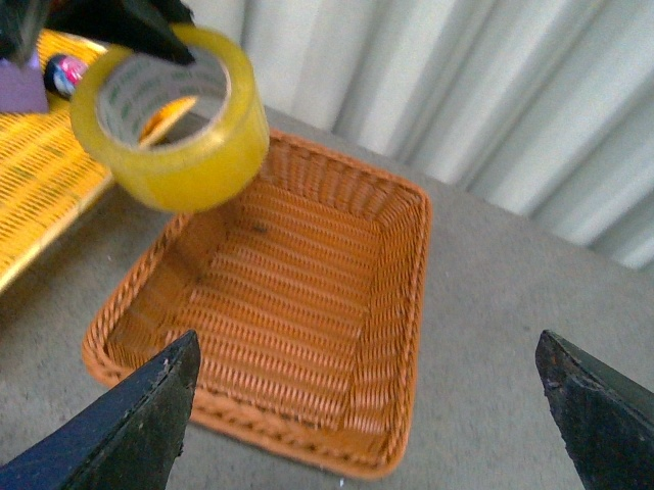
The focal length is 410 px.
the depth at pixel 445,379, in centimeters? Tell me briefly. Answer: Pixel 445,379 lies at roughly 41.0 cm from the camera.
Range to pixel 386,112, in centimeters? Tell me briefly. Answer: Relative to the camera, pixel 386,112 sits at a depth of 61.5 cm.
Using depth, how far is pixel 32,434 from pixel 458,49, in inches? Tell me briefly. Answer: distance from pixel 32,434 to pixel 458,49 is roughly 24.5 in
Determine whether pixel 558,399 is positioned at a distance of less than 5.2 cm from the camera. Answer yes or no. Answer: no
